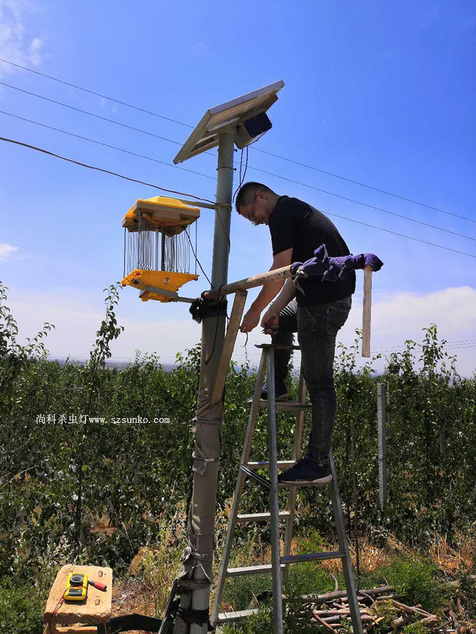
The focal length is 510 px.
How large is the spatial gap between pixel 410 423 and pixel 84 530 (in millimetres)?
3964

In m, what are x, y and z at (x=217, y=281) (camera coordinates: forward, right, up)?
(2.80, -0.11, 0.20)

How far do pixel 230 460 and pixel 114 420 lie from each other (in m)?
2.37

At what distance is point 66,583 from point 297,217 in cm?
215

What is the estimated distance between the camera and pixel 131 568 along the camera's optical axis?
4.52 meters

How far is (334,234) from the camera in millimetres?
2645

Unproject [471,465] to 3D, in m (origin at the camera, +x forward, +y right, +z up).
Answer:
(5.81, 2.66, -1.70)

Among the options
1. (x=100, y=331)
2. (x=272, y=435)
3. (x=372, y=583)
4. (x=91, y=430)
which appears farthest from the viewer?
(x=91, y=430)

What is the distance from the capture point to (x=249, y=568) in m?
3.06

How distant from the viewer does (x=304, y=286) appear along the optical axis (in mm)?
2582

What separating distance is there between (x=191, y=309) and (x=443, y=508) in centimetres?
396

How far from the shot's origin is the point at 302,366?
2.69 metres

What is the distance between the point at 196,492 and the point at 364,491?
365 cm

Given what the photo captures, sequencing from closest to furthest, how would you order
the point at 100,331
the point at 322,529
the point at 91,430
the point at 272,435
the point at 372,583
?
the point at 272,435
the point at 372,583
the point at 100,331
the point at 322,529
the point at 91,430

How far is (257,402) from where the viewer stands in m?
3.10

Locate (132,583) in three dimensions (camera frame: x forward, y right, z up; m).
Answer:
(4.16, -0.86, -2.18)

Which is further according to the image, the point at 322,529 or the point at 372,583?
the point at 322,529

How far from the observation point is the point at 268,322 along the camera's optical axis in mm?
2949

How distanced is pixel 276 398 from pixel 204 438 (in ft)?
2.42

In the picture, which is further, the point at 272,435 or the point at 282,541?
the point at 282,541

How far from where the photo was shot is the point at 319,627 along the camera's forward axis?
115 inches

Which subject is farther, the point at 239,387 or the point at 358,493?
the point at 239,387

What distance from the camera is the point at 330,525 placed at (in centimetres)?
537
